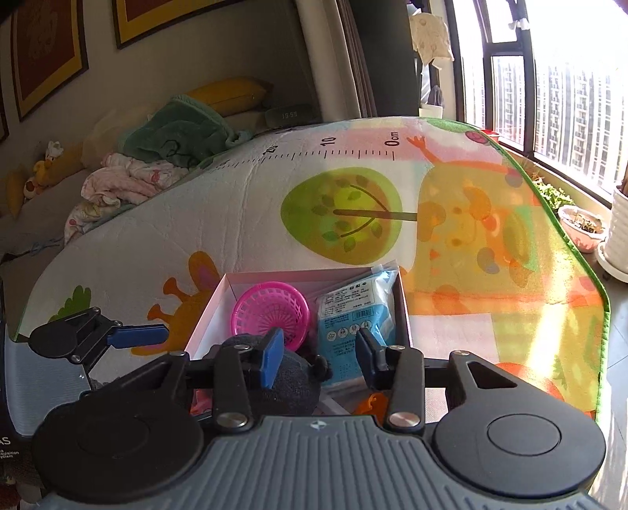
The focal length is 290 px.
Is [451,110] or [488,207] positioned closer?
[488,207]

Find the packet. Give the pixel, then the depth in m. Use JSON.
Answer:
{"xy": [353, 314], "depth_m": 0.246}

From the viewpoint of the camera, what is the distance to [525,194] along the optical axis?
0.365m

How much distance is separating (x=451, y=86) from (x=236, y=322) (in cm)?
372.0

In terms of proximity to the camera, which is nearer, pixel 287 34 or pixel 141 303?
pixel 141 303

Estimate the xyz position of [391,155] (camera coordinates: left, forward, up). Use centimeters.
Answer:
(-10.8, 40.3, 16.1)

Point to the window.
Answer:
(568, 98)

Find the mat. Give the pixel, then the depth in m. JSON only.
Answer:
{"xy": [235, 219], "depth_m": 0.404}

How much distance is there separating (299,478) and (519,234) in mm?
440

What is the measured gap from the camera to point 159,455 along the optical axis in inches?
1.61

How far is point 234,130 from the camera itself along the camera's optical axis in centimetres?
86.8

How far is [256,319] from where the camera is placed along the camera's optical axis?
0.942 ft

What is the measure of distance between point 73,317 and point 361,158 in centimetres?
40.4

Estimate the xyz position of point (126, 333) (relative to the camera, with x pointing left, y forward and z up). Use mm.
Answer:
(158, 199, -57)

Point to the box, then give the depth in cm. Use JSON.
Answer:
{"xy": [400, 303], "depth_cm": 25.7}

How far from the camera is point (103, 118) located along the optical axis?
0.881 meters

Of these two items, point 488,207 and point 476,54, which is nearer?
point 488,207

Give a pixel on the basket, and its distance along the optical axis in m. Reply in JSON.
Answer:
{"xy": [271, 314], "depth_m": 0.284}

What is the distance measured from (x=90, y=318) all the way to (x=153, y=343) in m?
0.062

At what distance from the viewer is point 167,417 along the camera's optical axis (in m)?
0.053

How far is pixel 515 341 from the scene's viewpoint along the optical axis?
0.284 metres

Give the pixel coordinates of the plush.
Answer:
[292, 386]

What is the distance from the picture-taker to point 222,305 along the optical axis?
0.312 m
